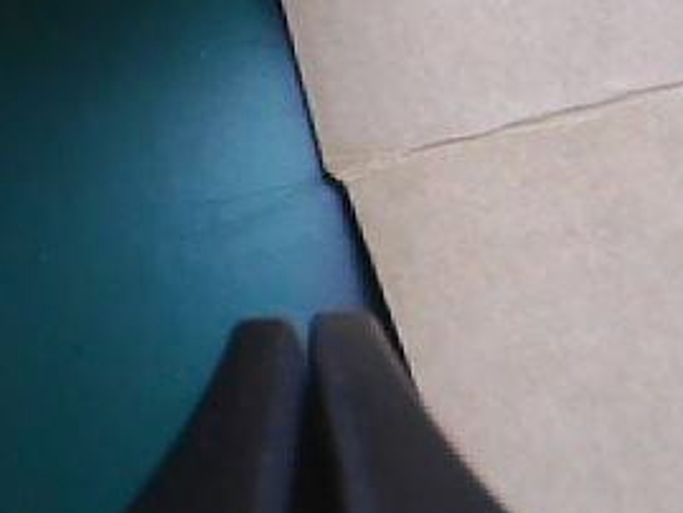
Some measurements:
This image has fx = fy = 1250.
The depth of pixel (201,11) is 20.4 cm.
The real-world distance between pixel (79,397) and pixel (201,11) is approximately 6.5 cm.
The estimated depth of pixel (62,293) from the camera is 19.9 cm.
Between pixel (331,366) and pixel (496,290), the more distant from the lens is pixel (496,290).
